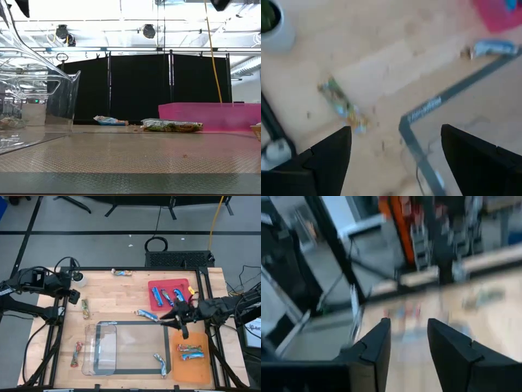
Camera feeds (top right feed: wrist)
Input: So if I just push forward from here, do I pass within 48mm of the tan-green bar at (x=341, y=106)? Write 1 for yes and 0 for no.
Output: 0
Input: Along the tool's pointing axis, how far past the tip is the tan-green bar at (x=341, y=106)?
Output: ~21.6cm
